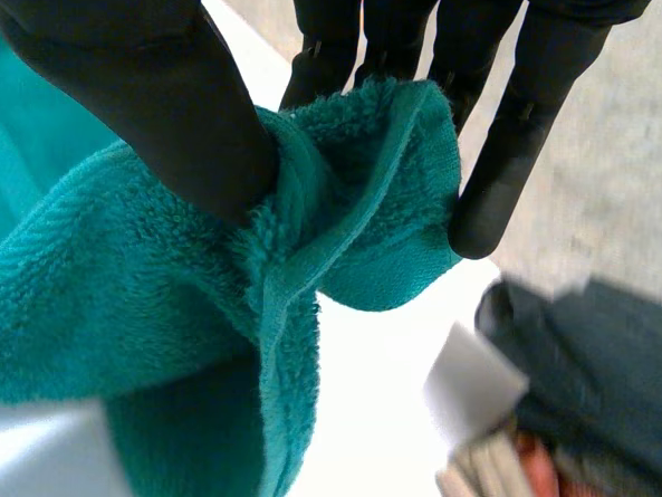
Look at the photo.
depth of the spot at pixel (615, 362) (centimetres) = 29
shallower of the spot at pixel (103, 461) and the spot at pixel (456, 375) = spot at pixel (103, 461)
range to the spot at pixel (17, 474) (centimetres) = 18
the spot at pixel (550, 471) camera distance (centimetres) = 28
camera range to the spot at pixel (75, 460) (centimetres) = 20
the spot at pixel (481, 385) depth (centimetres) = 39
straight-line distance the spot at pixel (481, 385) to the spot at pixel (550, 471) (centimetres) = 11
